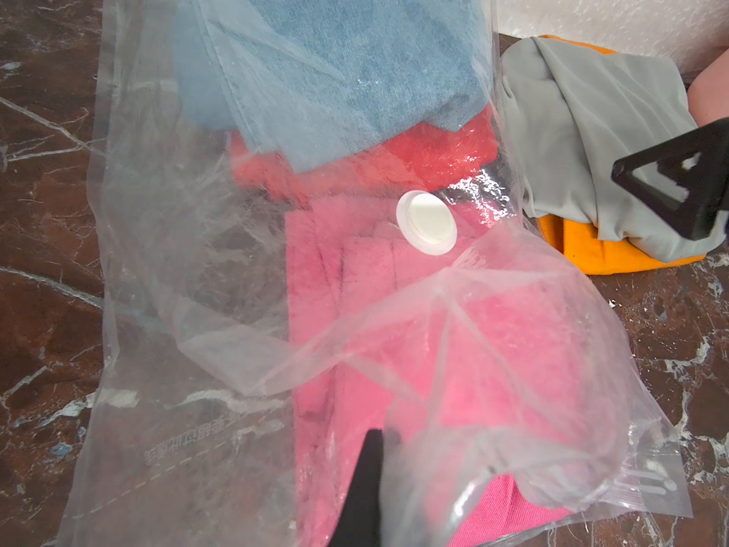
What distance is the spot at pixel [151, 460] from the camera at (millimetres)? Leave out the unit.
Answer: 224
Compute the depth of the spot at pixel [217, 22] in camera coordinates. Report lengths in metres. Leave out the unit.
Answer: 0.240
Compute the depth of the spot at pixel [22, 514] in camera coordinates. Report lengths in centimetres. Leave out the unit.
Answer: 20.5
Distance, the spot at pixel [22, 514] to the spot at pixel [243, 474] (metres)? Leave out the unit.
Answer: 0.128
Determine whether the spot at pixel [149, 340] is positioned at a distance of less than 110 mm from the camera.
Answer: no
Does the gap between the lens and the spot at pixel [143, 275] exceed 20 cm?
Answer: yes
